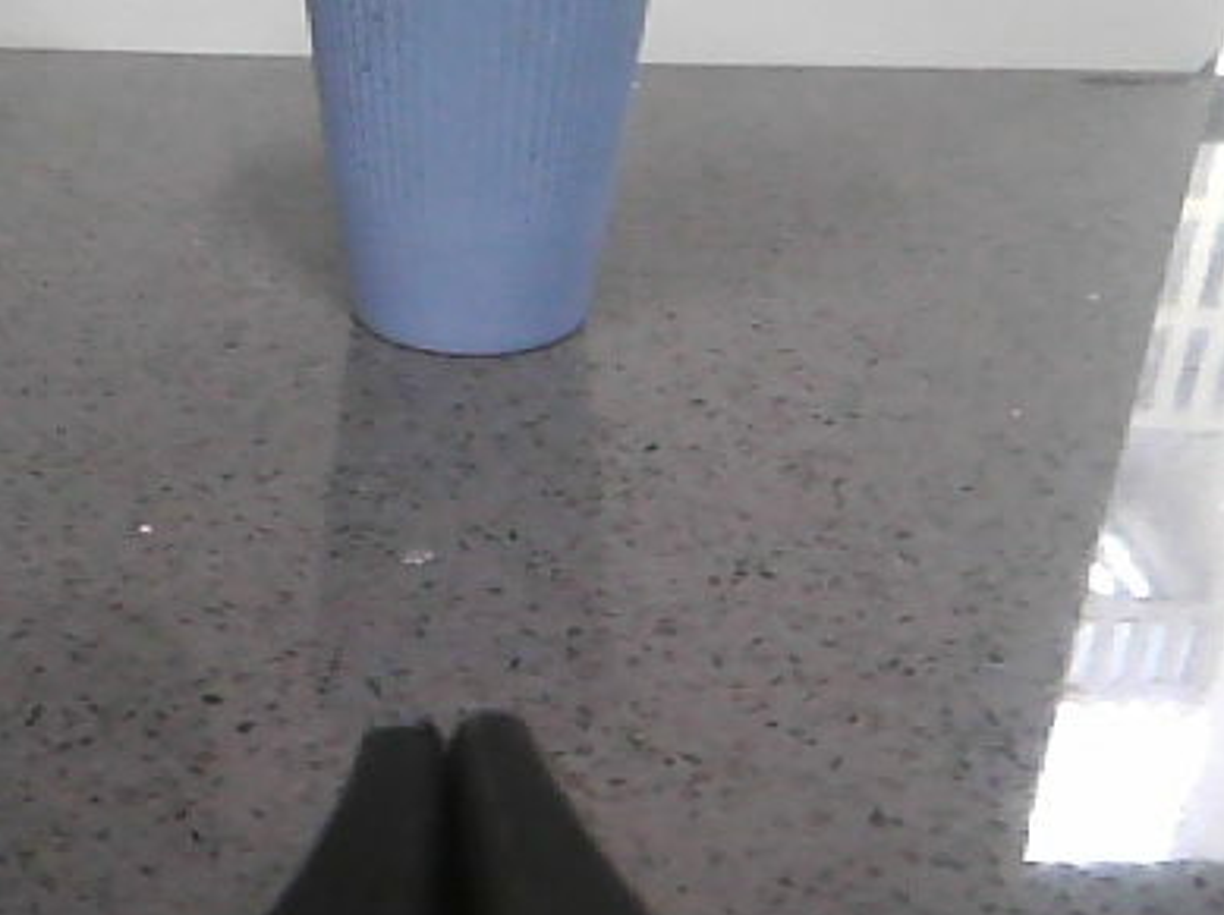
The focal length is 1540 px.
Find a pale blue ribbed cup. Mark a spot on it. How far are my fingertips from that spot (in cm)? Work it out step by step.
Where the fingertips would meet: at (471, 835), depth ~ 11.7 cm
Pale blue ribbed cup: at (476, 73), depth ~ 29.9 cm
Ahead = object depth - fingertip depth = 29.9 - 11.7 = 18.2 cm
Right of the fingertips ~ 0.2 cm
Down from the fingertips ~ -9.8 cm
Straight-line distance = sqrt(ahead**2 + right**2 + down**2) = sqrt(18.2**2 + 0.2**2 + (-9.8)**2) = 20.7 cm
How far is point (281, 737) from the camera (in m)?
0.23
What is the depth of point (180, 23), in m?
0.55
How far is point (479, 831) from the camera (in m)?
0.10
